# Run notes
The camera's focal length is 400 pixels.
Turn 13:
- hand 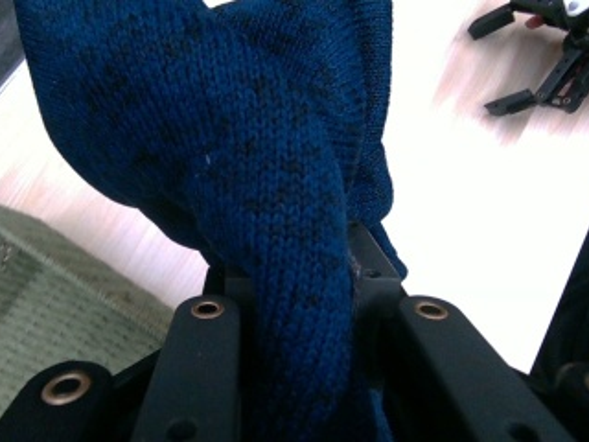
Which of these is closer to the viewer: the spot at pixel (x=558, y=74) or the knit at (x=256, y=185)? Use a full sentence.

In the comparison between the spot at pixel (x=558, y=74) and the knit at (x=256, y=185), the closer to the camera is the knit at (x=256, y=185).

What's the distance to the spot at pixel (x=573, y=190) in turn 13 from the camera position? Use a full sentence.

From where the picture was taken, the spot at pixel (x=573, y=190) in turn 13 is about 0.414 m away.

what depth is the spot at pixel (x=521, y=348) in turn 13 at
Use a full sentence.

From where the picture was taken, the spot at pixel (x=521, y=348) in turn 13 is about 0.375 m away.

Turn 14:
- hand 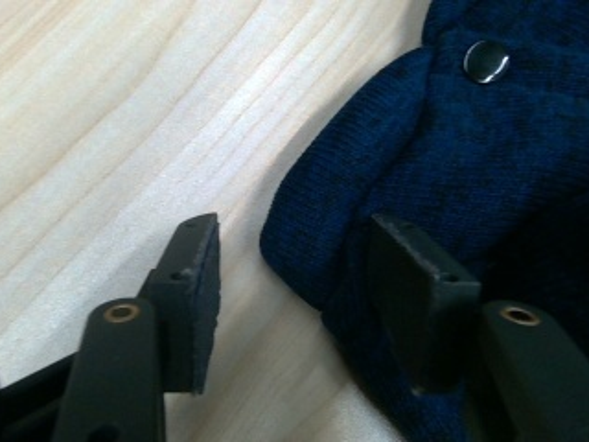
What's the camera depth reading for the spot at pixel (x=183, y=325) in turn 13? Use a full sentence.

Measured from the camera, the spot at pixel (x=183, y=325) in turn 13 is 0.068 m away.

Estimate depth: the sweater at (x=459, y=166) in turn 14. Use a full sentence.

The sweater at (x=459, y=166) in turn 14 is at a depth of 0.102 m.

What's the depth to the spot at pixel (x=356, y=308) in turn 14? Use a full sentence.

Measured from the camera, the spot at pixel (x=356, y=308) in turn 14 is 0.094 m away.

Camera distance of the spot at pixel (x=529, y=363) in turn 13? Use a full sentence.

The spot at pixel (x=529, y=363) in turn 13 appears at a camera distance of 0.372 m.

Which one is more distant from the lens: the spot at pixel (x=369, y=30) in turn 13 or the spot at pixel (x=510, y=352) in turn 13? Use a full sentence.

Of the two, the spot at pixel (x=369, y=30) in turn 13 and the spot at pixel (x=510, y=352) in turn 13, the farther is the spot at pixel (x=510, y=352) in turn 13.

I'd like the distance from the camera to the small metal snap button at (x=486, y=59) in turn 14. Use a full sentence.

Relative to the camera, the small metal snap button at (x=486, y=59) in turn 14 sits at a depth of 0.122 m.

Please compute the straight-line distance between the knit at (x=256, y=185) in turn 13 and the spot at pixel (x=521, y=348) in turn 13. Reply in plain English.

Straight-line distance, the knit at (x=256, y=185) in turn 13 to the spot at pixel (x=521, y=348) in turn 13: 0.382 m.

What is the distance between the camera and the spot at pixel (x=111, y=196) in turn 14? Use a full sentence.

Measured from the camera, the spot at pixel (x=111, y=196) in turn 14 is 0.114 m away.

